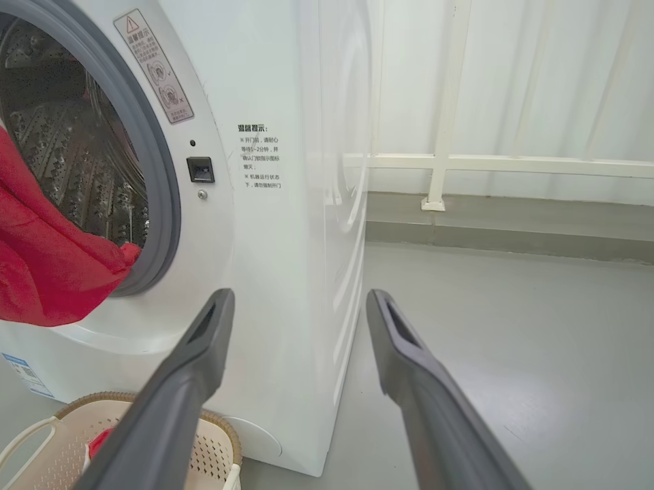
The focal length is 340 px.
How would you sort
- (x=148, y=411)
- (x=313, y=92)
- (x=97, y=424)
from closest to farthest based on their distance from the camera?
(x=148, y=411), (x=313, y=92), (x=97, y=424)

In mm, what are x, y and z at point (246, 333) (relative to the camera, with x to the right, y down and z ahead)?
(-81, 88, 329)

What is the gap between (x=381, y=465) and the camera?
0.50m

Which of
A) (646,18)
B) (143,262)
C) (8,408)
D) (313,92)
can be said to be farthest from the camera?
(646,18)

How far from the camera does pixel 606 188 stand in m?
1.11

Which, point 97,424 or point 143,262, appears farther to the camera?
point 97,424

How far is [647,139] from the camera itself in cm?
98.6

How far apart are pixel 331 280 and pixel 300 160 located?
0.520 feet

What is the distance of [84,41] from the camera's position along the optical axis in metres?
0.23

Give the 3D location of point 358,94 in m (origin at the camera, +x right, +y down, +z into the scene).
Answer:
(0.038, -0.186, 0.415)

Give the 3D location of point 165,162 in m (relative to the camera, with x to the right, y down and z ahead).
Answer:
(-0.139, -0.071, 0.274)

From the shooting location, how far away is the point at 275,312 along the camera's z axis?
306 mm

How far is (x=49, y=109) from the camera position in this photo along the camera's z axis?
17.76 inches

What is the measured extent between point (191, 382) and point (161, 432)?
0.01 metres

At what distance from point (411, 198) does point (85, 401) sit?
1.03 meters

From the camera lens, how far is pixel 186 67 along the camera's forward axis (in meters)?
0.22

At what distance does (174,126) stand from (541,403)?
69.4 centimetres

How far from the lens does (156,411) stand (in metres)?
0.06

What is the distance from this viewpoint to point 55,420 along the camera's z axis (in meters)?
0.40

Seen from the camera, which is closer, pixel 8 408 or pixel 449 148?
pixel 8 408

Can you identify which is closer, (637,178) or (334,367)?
(334,367)

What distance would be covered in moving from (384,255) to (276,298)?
30.66 inches

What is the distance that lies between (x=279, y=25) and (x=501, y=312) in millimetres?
806
